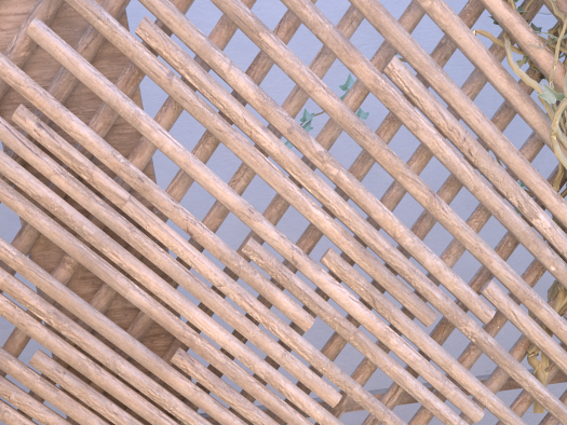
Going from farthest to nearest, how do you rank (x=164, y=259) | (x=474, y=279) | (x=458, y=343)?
1. (x=458, y=343)
2. (x=474, y=279)
3. (x=164, y=259)

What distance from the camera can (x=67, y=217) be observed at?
1.72 m

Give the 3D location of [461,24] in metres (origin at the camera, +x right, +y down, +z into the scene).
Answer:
(0.32, -0.30, 1.83)

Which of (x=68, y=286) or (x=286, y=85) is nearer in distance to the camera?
(x=68, y=286)

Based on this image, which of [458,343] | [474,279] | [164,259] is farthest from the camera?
[458,343]

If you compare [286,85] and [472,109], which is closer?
[472,109]

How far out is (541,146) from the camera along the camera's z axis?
6.24 feet

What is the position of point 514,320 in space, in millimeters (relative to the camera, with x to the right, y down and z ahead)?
(452, 187, 1820)

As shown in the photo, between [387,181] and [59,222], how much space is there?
1646 millimetres

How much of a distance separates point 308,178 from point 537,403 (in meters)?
0.64

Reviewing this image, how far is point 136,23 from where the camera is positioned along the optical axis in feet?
10.7

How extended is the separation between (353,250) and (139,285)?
1.34 ft

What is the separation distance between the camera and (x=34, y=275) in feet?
5.61

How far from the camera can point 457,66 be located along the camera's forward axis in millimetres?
3287

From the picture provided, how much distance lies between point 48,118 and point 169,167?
147 centimetres

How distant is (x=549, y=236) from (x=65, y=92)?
0.90 metres

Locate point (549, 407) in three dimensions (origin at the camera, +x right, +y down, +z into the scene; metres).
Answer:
(0.54, 0.36, 1.82)

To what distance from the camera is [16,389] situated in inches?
66.9

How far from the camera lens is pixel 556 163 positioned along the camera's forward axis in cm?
328

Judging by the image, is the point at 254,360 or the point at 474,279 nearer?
the point at 254,360

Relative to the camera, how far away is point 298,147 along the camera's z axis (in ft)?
5.85

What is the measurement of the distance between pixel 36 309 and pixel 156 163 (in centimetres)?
158

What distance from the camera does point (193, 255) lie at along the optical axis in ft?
5.73
